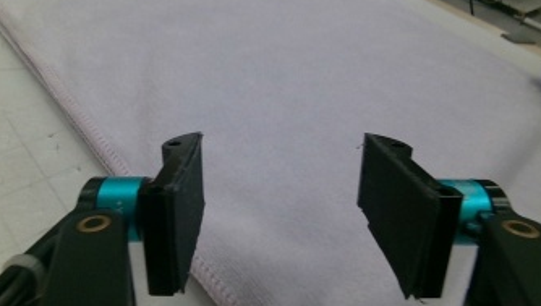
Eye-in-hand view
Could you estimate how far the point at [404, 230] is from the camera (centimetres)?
It's 8.1 cm away.
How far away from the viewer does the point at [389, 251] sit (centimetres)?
Depth: 8.7 cm.
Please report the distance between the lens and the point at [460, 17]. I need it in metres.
Depth: 0.485 m.
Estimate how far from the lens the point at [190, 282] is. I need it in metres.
I'd estimate 0.128 m.
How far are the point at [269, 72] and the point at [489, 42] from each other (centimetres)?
About 30.3 cm, straight-line.
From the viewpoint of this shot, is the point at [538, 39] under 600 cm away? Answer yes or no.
yes
